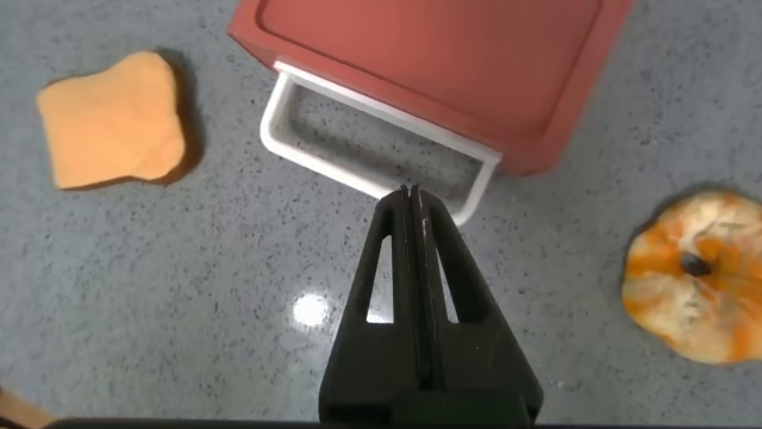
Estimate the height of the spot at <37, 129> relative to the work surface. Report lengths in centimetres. 0.0
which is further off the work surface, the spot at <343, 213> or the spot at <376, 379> spot at <376, 379>
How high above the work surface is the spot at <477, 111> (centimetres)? 7.9
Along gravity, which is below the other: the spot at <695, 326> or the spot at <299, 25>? spot at <695, 326>
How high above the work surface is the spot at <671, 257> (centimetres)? 1.6
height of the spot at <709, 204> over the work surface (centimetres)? 2.0
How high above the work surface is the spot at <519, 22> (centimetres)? 7.8
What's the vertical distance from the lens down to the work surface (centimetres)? 28.9
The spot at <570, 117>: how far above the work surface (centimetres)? 7.9
